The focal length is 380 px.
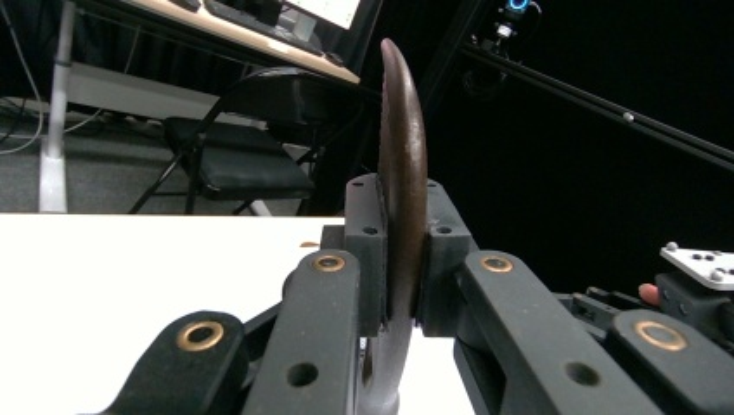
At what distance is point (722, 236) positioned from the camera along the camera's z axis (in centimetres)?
91.4

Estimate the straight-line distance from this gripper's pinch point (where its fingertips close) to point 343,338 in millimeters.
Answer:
59

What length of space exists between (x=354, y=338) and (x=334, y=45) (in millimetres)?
2054

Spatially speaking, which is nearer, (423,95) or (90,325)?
(90,325)

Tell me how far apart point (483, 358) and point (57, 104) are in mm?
1644

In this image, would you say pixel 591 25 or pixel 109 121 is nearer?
pixel 591 25

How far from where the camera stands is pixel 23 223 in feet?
1.180

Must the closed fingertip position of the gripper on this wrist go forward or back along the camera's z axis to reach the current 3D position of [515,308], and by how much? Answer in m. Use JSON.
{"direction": "back", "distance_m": 0.049}

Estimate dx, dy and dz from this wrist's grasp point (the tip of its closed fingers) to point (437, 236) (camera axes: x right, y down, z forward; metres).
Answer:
(0.006, 0.004, -0.029)

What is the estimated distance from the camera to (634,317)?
0.061m

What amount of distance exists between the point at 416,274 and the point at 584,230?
1237mm

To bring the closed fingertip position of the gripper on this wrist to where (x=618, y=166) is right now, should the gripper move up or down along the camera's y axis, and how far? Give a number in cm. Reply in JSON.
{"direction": "up", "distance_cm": 11.8}

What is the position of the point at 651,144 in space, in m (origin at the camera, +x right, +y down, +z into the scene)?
(0.766, -0.170, 1.000)

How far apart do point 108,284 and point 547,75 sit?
1.282m

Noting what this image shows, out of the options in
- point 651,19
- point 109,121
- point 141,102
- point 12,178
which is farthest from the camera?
point 109,121

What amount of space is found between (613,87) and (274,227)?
1.049 metres

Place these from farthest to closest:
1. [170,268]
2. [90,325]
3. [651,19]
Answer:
1. [651,19]
2. [170,268]
3. [90,325]

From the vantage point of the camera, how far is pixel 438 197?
0.336 ft

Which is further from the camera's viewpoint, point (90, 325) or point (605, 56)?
point (605, 56)

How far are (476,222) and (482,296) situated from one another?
138.3 centimetres

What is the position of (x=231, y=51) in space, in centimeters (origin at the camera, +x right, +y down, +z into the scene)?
(-36.5, -42.2, 100.6)

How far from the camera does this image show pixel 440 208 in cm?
9.6

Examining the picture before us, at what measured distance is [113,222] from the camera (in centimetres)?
41.4

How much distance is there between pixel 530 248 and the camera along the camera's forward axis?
1.257m

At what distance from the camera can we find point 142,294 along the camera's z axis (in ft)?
1.082

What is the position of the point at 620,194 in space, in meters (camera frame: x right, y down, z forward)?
(0.724, -0.038, 1.064)

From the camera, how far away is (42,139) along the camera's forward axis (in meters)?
1.434
